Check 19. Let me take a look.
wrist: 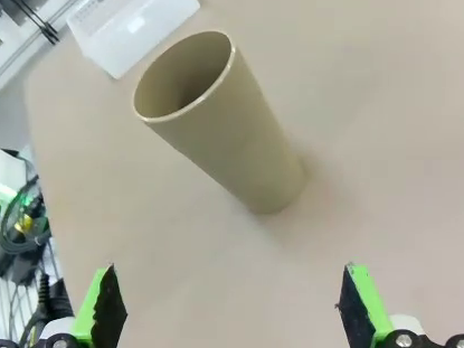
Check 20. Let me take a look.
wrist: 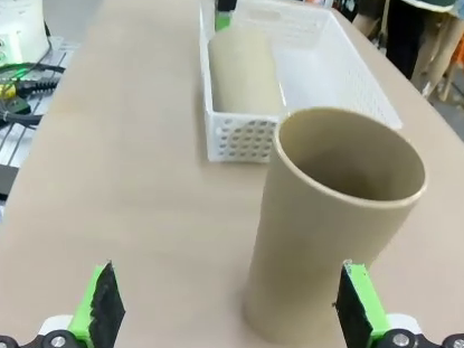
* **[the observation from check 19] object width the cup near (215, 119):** 0.071 metres
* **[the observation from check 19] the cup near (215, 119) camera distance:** 0.259 metres
